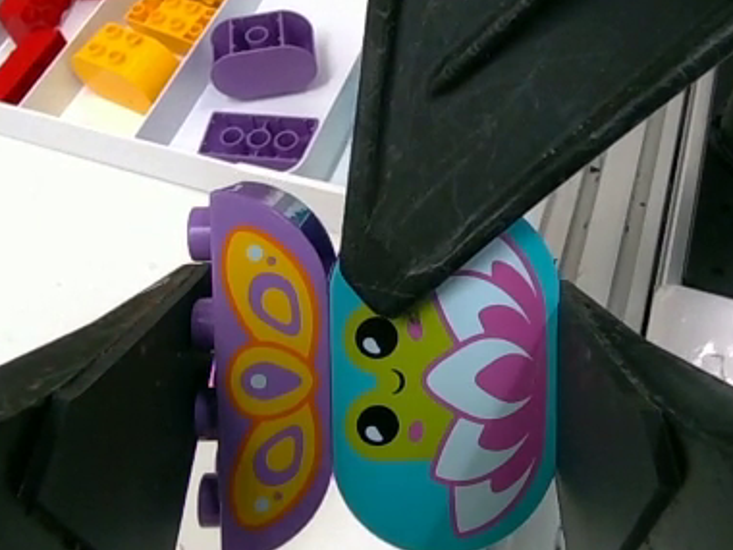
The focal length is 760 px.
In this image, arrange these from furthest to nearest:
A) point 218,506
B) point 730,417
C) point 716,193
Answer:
point 716,193 > point 218,506 > point 730,417

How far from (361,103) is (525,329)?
0.146ft

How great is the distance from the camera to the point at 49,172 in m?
0.462

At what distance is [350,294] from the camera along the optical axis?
122mm

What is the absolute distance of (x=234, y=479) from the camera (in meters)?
0.125

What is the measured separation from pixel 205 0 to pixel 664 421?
46.8 centimetres

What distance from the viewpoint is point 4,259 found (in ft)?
1.430

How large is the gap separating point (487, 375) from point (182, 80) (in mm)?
376

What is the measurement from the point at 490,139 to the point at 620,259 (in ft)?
1.086

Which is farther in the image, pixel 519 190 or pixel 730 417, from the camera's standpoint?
pixel 519 190

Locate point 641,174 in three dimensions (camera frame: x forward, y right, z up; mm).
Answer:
(445, 166, 60)

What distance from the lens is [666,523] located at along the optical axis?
78mm

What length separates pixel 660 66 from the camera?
0.335 feet

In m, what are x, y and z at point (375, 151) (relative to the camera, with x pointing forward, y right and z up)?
(0.114, 0.001, 0.019)

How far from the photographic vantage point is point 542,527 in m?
0.353

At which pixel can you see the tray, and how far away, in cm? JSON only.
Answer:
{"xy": [43, 112], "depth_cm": 46.4}

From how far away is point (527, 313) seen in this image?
12.3cm

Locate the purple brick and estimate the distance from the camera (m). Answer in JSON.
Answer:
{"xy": [263, 398], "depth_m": 0.124}

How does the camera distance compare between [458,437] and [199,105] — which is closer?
[458,437]
